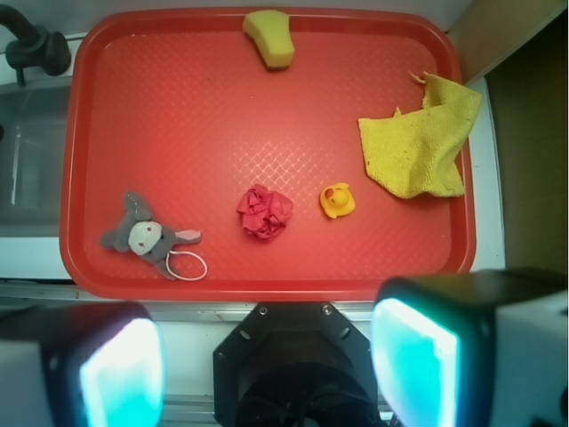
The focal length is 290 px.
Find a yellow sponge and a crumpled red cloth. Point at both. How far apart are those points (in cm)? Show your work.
Yellow sponge: at (268, 35), depth ≈ 29.9 cm
Crumpled red cloth: at (263, 212), depth ≈ 26.6 cm
Gap across the image ≈ 18.6 cm
Depth gap = 29.9 − 26.6 = 3.3 cm
Total distance = √(gap across the image² + depth gap²) = √(18.6² + 3.3²) = 18.9 cm
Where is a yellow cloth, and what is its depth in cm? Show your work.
Location: (415, 141)
Edge pixels: (358, 124), (463, 144)
Apparent span = √((463 − 358)² + (144 − 124)²) = 107 px
Real span ≈ 10.4 cm
Distance from the camera = focal length × real span / apparent span = 290 × 10.4 / 107 = 28.2 cm
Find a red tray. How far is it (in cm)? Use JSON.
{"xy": [267, 286], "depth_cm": 29.2}
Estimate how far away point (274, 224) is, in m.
0.272
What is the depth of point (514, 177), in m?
0.300
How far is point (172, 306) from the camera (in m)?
0.305
